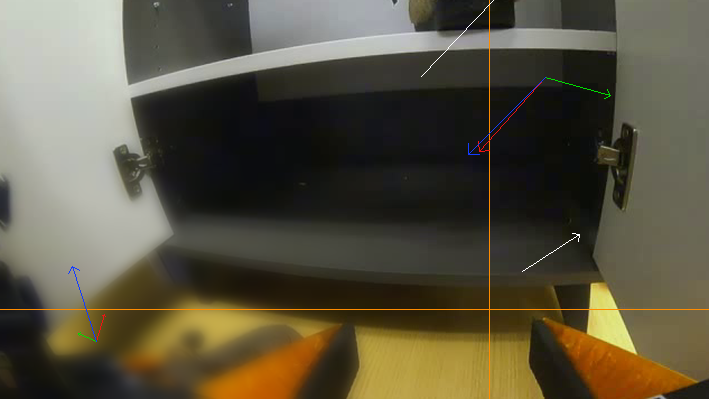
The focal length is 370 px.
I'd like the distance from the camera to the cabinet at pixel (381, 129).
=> 50.4 cm
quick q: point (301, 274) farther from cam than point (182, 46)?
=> no
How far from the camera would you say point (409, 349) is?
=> 33.3 cm
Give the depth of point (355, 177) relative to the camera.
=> 46.5 cm
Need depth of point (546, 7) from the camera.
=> 36.7 cm
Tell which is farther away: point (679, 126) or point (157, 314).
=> point (157, 314)
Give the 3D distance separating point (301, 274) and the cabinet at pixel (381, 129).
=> 28.2 cm
